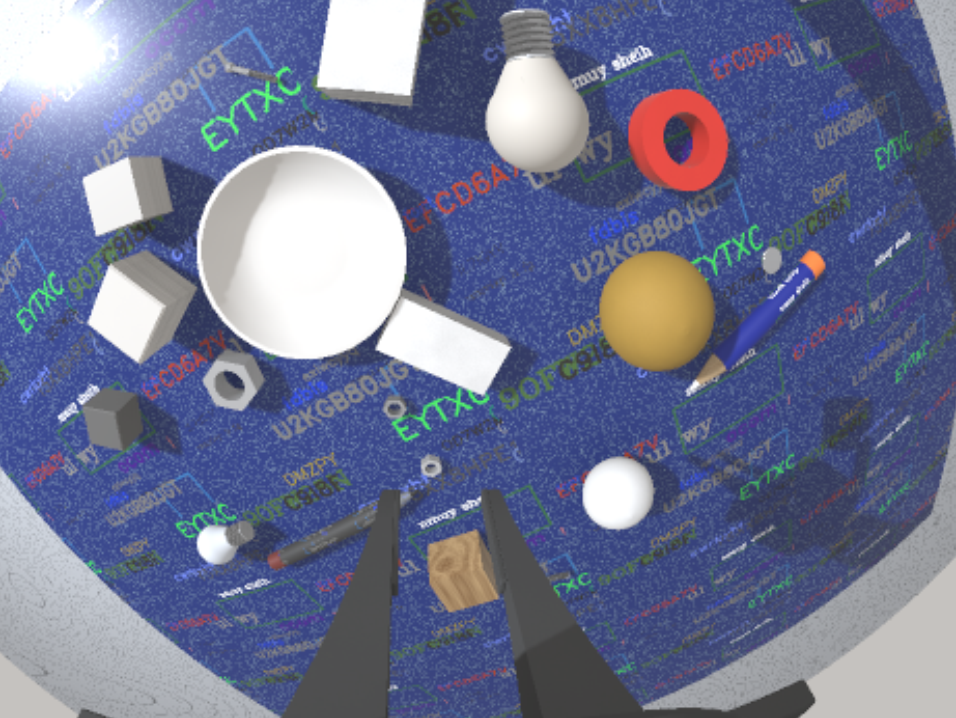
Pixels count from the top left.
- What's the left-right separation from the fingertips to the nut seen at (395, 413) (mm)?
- 17 millimetres left
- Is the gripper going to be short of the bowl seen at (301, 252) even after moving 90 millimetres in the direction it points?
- yep
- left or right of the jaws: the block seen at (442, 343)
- right
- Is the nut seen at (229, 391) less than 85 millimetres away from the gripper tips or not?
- nope
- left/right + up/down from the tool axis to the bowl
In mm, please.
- 69 millimetres left; 36 millimetres up
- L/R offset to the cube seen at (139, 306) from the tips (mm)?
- 157 millimetres left
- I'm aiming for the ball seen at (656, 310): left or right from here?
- right
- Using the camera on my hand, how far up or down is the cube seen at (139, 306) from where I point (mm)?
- 17 millimetres up
